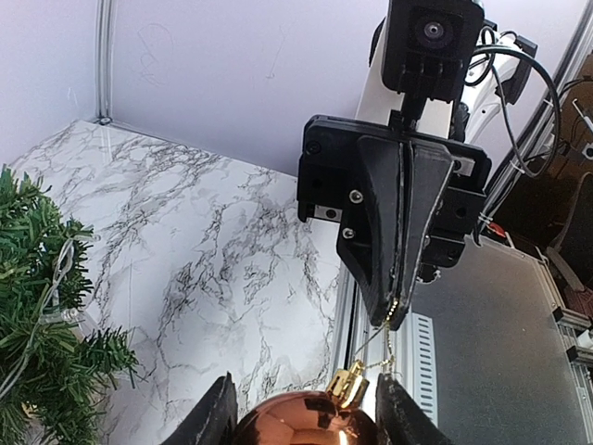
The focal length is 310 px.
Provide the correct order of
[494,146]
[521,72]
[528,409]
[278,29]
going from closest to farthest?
[521,72] < [528,409] < [278,29] < [494,146]

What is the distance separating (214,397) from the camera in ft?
0.25

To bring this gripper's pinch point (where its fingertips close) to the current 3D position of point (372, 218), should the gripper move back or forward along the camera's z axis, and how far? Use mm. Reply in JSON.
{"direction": "forward", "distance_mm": 20}

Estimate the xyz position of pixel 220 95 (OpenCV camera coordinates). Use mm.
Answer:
(-183, -301, 645)

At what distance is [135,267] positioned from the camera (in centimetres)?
38.4

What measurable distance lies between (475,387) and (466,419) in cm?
5.8

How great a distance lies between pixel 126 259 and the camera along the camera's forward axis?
38.9cm

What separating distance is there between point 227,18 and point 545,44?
0.65 m

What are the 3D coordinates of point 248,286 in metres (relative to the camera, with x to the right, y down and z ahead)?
(-0.073, 0.079, 0.415)

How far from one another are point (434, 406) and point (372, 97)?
382 millimetres

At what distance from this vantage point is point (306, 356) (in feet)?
1.18

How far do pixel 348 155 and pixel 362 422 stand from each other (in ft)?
0.38

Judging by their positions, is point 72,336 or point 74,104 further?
point 74,104

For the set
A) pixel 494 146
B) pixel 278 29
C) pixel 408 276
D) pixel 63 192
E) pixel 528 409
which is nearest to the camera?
pixel 408 276

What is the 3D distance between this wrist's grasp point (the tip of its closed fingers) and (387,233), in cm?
6.0

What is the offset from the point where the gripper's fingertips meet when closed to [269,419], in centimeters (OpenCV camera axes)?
(-1.0, -0.1, -1.8)

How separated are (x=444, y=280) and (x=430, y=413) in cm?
26.5

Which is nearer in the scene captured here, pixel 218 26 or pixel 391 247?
pixel 391 247

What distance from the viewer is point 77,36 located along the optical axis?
0.50m

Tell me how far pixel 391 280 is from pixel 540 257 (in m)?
0.91

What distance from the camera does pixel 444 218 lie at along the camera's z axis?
158mm

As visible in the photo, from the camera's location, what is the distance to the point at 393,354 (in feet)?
1.27

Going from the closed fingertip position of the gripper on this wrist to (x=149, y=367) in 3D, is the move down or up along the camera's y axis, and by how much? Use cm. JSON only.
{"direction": "down", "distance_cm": 9.9}

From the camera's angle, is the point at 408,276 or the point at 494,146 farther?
the point at 494,146

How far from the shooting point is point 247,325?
37.1 centimetres

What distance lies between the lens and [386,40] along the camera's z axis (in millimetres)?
103

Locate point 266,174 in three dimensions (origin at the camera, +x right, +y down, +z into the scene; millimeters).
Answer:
(-74, -111, 632)
